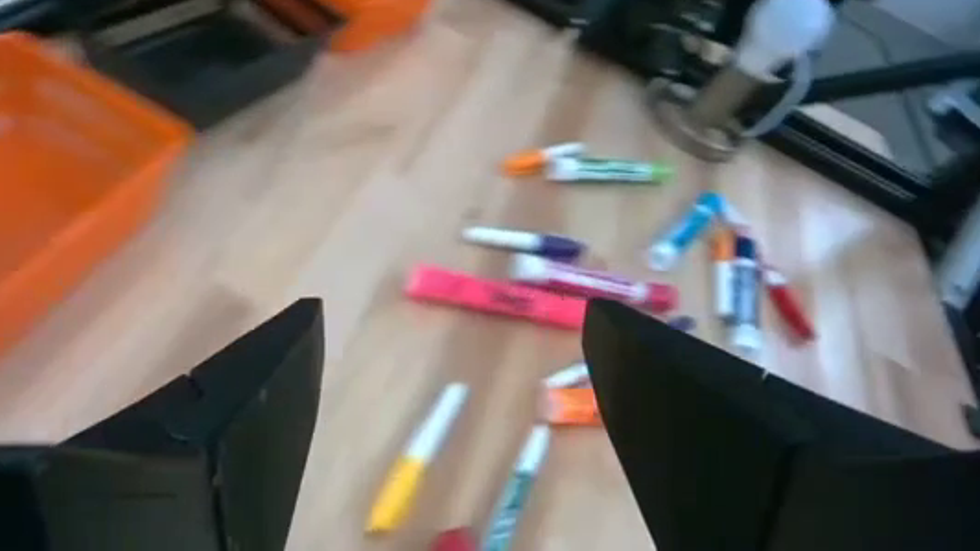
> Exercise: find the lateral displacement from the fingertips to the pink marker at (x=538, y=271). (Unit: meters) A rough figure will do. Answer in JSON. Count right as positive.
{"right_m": 0.07}
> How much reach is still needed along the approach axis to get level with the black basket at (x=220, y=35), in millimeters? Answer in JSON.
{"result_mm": 373}
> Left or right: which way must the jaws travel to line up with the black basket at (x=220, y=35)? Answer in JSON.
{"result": "left"}
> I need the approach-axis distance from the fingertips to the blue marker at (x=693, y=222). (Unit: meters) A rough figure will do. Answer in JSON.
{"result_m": 0.35}
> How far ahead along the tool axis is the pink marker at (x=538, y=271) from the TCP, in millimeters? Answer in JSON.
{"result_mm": 254}
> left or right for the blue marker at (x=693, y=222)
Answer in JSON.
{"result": "right"}
